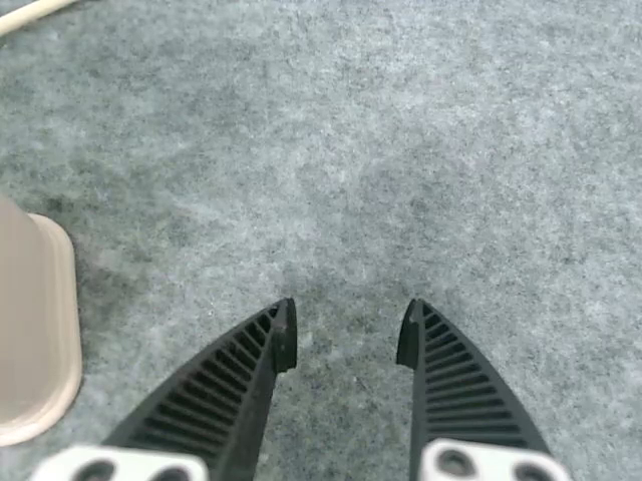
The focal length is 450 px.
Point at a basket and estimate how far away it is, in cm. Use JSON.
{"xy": [40, 321], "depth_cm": 13.2}
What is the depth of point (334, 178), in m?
0.177
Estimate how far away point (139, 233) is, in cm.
16.0
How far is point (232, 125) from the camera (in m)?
0.181
